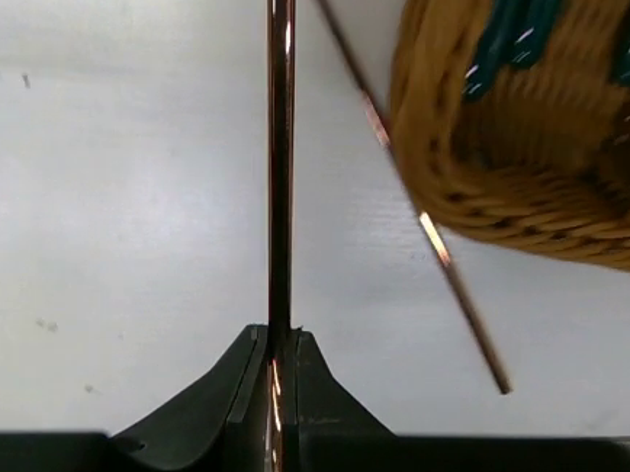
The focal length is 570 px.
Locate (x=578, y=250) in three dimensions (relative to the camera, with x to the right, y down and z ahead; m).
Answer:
(0.089, 0.005, 0.194)

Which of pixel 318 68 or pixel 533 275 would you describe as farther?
pixel 533 275

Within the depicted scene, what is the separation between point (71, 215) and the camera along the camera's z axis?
9.03 inches

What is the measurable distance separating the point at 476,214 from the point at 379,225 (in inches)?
2.75

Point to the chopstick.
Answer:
(280, 143)

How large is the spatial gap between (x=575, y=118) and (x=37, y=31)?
205 mm

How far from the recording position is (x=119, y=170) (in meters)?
0.224

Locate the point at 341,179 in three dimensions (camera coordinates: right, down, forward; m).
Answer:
(0.011, -0.023, 0.239)

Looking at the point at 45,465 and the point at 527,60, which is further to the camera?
the point at 527,60

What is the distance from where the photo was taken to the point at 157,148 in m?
0.222

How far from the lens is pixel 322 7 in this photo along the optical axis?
209 mm

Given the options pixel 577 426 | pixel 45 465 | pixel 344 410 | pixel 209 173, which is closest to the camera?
pixel 45 465

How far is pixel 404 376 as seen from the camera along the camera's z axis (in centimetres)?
29.1

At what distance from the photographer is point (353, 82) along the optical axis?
8.73 inches

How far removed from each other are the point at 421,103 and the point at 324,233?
0.093m

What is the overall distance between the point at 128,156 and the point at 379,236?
4.32 inches

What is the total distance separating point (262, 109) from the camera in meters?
0.222

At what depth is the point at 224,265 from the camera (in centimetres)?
24.9
